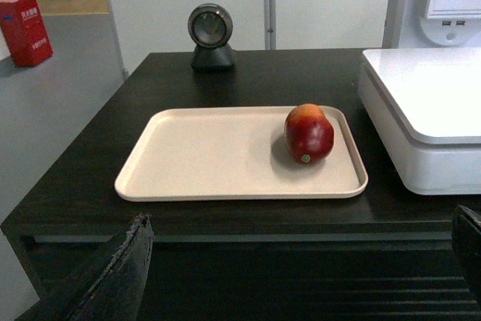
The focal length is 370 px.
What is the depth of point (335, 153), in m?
0.50
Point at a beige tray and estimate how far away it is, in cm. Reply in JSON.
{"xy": [212, 153], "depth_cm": 51.4}
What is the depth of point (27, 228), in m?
0.41
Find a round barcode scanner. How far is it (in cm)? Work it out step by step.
Location: (209, 20)
Edge pixels: (209, 3), (212, 70)
Size in pixels = sqrt((212 - 209)^2 + (70 - 3)^2) = 67 px
Actual size: about 13.0 cm
Depth = focal length * actual size / size in pixels = 370 * 13.0 / 67 = 71.8 cm
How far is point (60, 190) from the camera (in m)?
0.45
